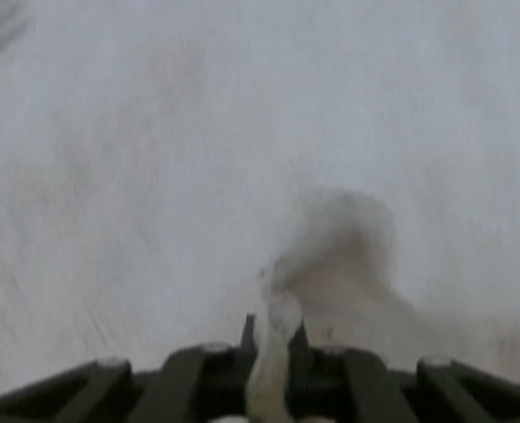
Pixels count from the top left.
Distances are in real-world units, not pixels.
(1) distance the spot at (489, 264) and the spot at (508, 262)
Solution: About 0.011 m.
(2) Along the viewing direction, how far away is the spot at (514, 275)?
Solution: About 0.231 m.
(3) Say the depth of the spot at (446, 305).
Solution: About 0.235 m.
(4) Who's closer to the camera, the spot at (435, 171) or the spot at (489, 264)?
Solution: The spot at (489, 264).
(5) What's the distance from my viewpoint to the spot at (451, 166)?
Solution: About 0.286 m.
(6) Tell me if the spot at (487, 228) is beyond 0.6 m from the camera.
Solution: No.
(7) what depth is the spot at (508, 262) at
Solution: About 0.236 m.
